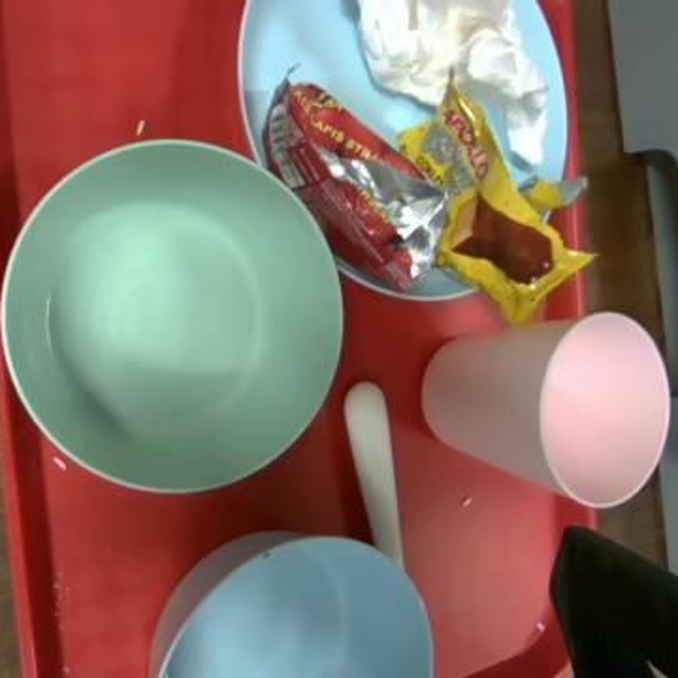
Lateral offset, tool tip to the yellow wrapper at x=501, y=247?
10.3 centimeters right

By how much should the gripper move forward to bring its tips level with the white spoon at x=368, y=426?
16.6 centimeters

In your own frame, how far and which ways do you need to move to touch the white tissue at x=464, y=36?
8.7 centimeters right, then 7.5 centimeters up, then 22.4 centimeters forward

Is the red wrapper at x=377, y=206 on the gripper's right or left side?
right

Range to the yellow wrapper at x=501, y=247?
26.2 centimeters

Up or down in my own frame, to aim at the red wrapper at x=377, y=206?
up

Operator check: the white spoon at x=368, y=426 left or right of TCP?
right

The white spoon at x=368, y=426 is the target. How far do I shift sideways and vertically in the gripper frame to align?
4.9 centimeters right, then 8.8 centimeters down

